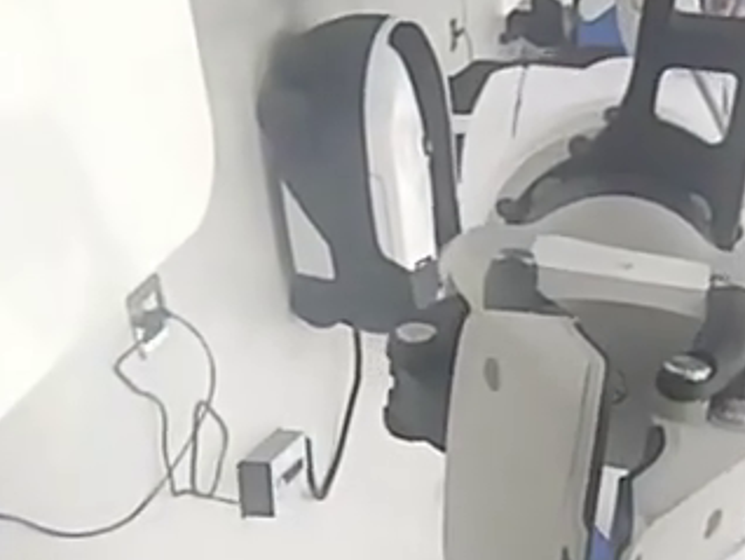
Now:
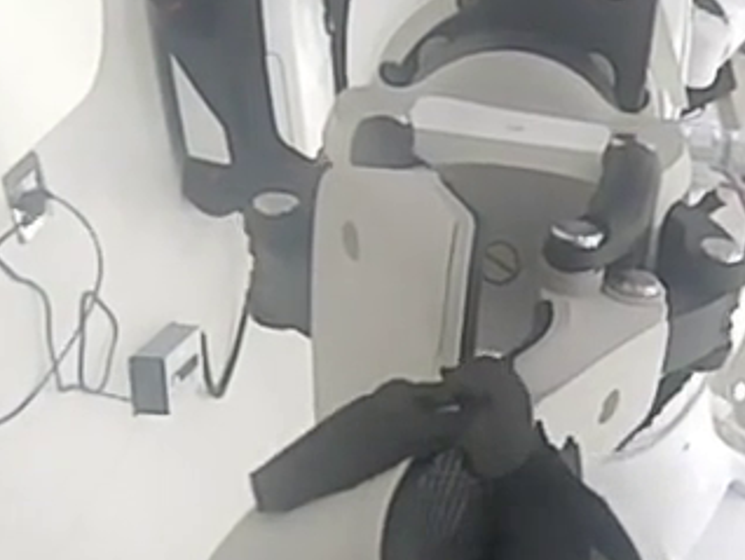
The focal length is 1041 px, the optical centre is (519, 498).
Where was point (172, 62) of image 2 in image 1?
[282, 188]
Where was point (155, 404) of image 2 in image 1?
[262, 506]
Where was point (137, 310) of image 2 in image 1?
[246, 417]
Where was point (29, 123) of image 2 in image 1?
[151, 251]
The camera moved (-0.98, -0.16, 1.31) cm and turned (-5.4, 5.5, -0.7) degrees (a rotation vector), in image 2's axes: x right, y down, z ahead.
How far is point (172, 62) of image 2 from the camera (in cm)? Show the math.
Same point in image 1: (282, 188)
Lens distortion: small
Without the rotation = (282, 188) rotated by (5.4, -5.5, 0.7) degrees = (169, 64)
Disparity in x = 169 − 172 = -3 px, too small to triangulate
Depth by eye ≈ 225.4 cm
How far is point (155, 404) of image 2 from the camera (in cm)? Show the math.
Same point in image 1: (262, 506)
Lens distortion: small
Without the rotation = (262, 506) rotated by (5.4, -5.5, 0.7) degrees = (152, 403)
Disparity in x = 152 − 155 = -3 px, too small to triangulate
Depth by eye ≈ 228.9 cm
